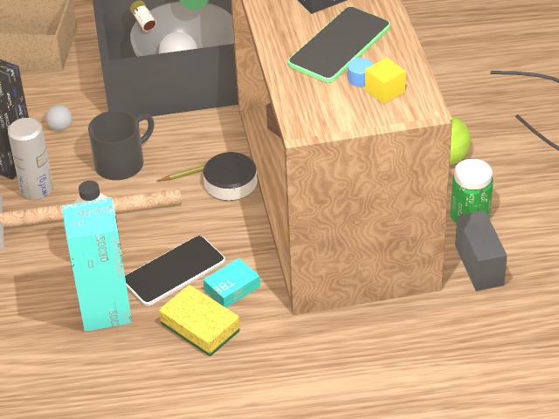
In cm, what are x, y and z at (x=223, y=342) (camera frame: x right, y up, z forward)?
(-8.1, -19.2, 214.2)

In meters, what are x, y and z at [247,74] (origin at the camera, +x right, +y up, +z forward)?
(-0.052, 0.222, 2.445)

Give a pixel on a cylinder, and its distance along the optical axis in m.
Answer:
[358, 71], 2.025 m

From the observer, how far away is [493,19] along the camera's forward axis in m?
2.676

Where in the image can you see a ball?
[58, 117]

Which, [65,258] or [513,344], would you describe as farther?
[65,258]

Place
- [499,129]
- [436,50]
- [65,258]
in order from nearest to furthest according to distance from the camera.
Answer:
[65,258] → [499,129] → [436,50]

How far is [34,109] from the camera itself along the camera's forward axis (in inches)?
100.03

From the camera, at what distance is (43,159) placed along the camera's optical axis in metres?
2.331

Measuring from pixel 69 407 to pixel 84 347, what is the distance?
0.109 meters

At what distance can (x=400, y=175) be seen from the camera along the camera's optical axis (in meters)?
2.027

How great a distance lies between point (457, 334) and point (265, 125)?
53.4cm

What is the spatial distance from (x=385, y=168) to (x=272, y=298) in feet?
1.020

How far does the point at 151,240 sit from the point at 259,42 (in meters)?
0.381

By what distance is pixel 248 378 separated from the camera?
210.0 cm

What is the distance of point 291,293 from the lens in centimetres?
216.2

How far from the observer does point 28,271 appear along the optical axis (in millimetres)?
2265

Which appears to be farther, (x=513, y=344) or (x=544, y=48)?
(x=544, y=48)

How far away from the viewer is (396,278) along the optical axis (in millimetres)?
2170
